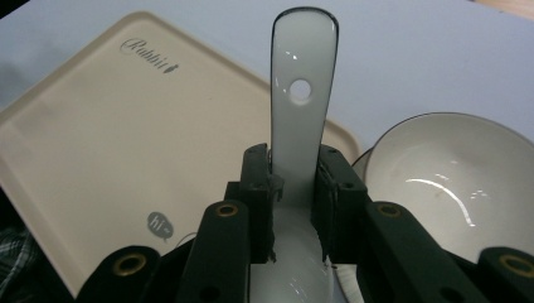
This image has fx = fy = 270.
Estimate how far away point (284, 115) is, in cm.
8.5
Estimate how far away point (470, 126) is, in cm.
18.9
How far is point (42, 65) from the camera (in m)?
0.381
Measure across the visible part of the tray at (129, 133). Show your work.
Physical size ≈ 27.1 cm
Edges: (28, 226), (237, 64)
Size in pixels = √((237 - 28)² + (226 - 64)²) = 264 px
